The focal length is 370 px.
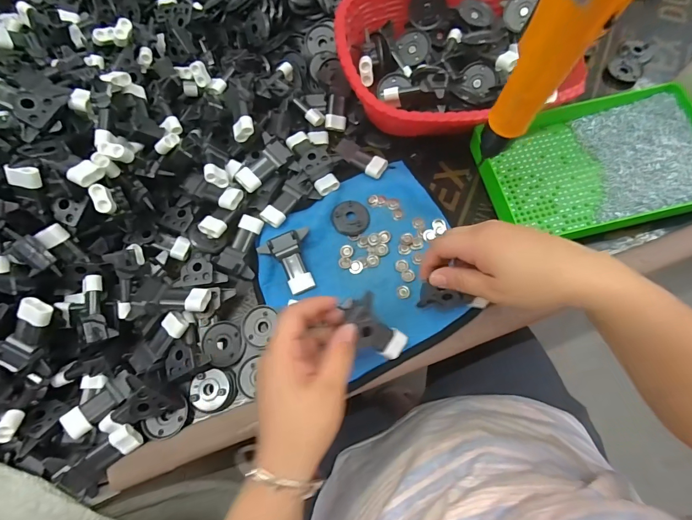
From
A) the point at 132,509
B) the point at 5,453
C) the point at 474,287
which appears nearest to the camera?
the point at 474,287

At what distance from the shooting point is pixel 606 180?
39.6 centimetres

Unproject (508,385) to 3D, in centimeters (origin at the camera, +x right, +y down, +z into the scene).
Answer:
(24.6, 18.9, 55.3)

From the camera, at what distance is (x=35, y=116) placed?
0.335m

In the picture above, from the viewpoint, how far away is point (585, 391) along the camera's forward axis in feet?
1.674

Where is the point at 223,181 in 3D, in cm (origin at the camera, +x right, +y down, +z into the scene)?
(-12.9, -8.3, 38.9)

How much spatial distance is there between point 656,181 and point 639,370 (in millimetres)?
218

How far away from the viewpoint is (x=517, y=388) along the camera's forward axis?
54.7cm

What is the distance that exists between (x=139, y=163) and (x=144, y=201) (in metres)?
0.041

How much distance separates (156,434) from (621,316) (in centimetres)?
40.1

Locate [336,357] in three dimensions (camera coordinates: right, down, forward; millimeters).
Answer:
(-7, 70, 265)

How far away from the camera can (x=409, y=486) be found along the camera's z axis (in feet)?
1.039

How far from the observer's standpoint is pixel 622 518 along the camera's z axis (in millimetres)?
219

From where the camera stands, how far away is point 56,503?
12.81 inches

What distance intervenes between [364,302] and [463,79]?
0.287 meters

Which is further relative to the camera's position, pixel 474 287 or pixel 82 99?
pixel 82 99

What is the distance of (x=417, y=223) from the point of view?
40.8 cm

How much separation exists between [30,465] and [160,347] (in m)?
0.141

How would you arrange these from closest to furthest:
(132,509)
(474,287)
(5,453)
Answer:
(474,287) < (5,453) < (132,509)

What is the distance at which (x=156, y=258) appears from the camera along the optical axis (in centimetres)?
39.3

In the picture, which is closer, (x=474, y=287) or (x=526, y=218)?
(x=474, y=287)

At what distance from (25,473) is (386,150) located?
47.2 cm
